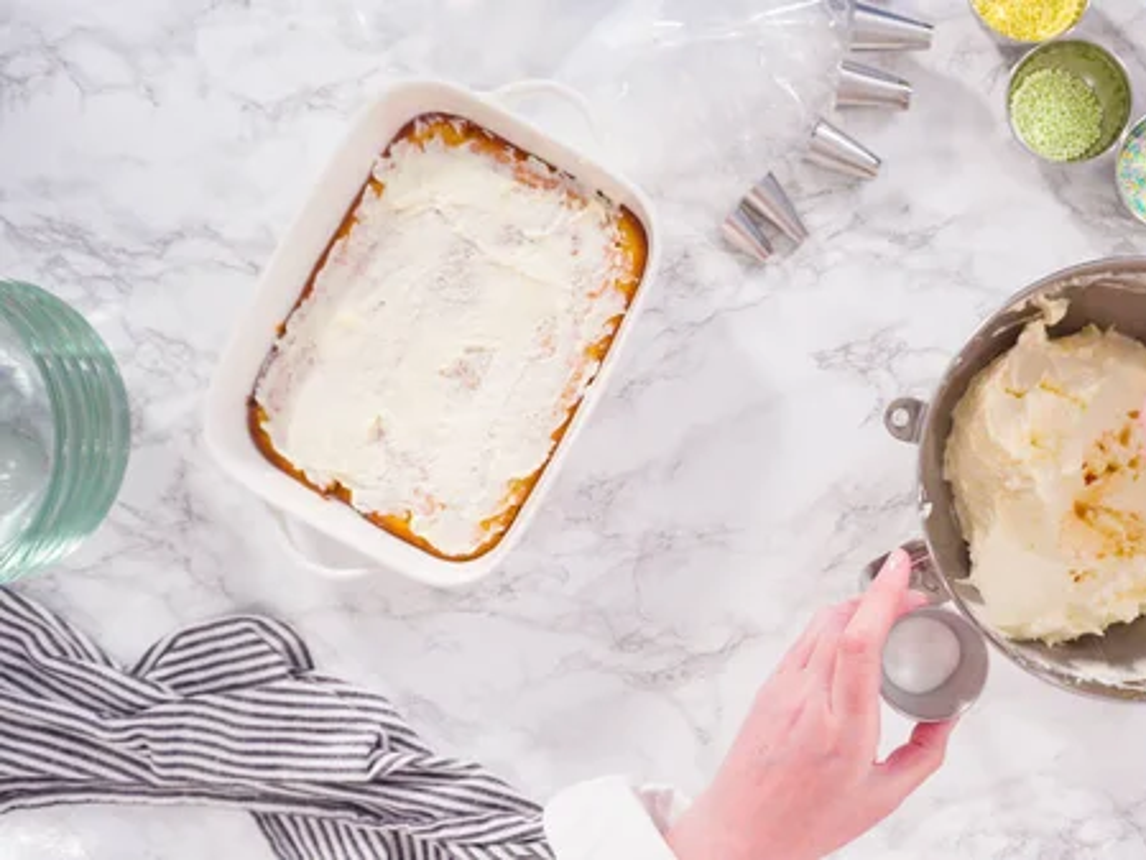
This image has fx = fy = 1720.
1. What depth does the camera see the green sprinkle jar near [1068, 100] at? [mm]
approximately 1054 mm
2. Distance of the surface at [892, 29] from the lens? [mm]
approximately 1039 mm
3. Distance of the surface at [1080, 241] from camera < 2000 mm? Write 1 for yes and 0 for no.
1
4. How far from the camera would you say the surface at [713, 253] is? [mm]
approximately 1059 mm
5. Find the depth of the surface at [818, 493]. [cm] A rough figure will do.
approximately 107 cm
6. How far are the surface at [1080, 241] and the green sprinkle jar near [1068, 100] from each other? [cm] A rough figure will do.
approximately 9 cm
